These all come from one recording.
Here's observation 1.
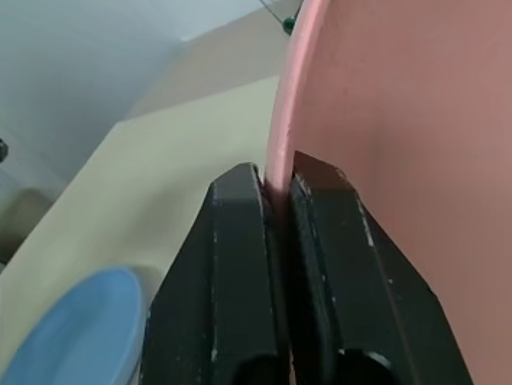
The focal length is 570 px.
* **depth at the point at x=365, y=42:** 114 millimetres.
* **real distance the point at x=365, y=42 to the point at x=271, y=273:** 64 millimetres.
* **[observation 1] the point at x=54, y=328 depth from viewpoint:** 554 millimetres.
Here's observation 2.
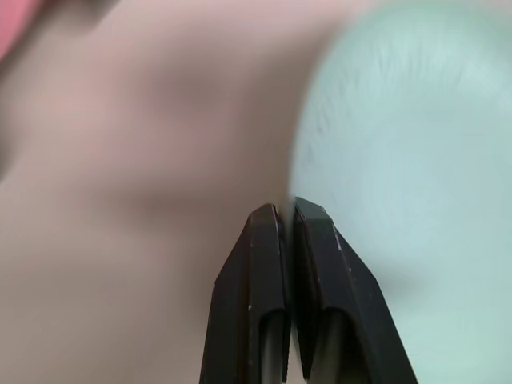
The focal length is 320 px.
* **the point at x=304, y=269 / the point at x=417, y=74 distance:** 120 millimetres.
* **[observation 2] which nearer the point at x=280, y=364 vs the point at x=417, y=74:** The point at x=280, y=364.
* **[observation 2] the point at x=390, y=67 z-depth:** 134 millimetres.
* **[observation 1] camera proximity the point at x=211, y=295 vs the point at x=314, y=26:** The point at x=211, y=295.
